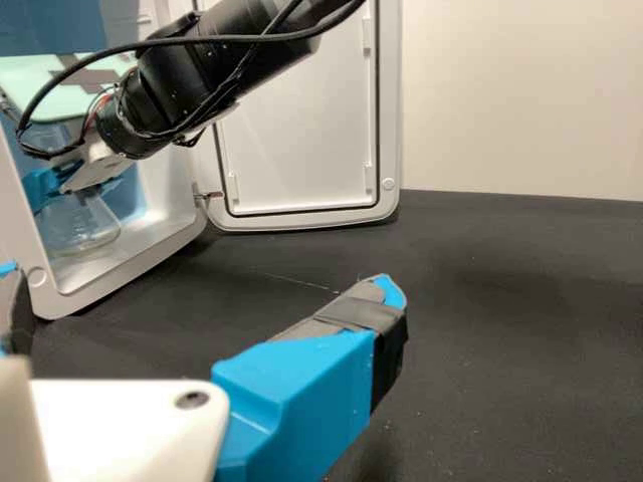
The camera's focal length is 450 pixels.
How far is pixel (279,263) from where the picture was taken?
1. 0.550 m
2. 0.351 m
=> 1.
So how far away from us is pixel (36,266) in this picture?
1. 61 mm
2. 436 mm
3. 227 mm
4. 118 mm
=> 2.
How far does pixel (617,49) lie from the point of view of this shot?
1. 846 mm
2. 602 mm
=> 2.
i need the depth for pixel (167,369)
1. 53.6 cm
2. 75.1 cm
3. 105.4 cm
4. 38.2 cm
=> 4.
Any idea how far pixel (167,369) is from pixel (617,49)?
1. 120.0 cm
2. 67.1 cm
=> 2.
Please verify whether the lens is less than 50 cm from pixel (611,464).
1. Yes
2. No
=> 1.
